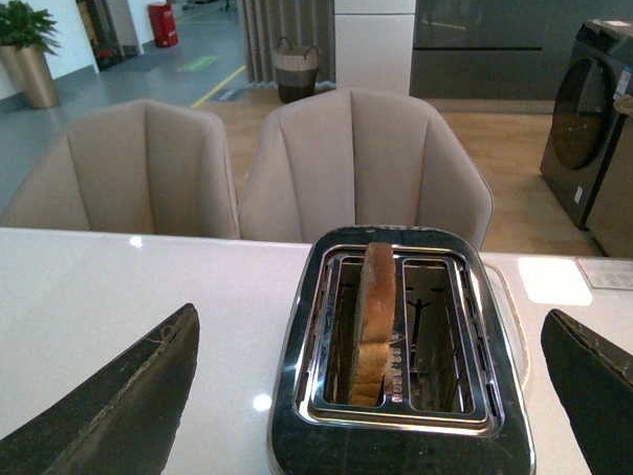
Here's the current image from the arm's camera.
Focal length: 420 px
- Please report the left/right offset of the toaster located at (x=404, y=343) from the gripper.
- right: 39 mm
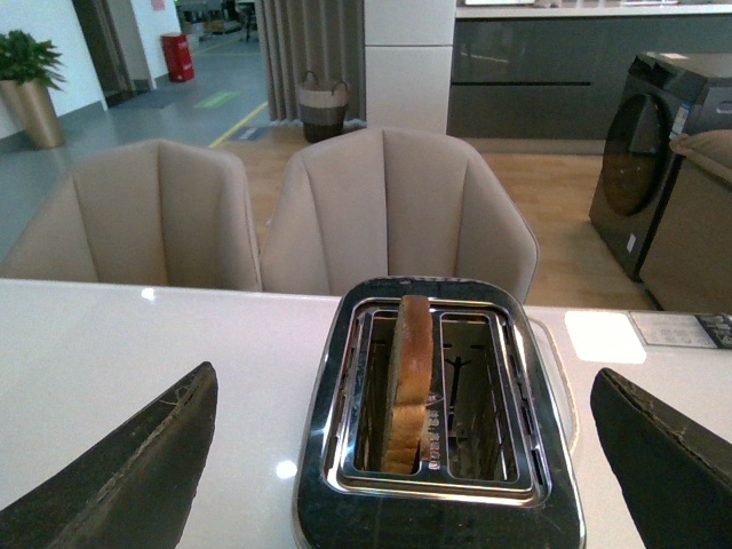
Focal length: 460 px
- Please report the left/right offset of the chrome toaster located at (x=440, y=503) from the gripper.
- right: 30 mm
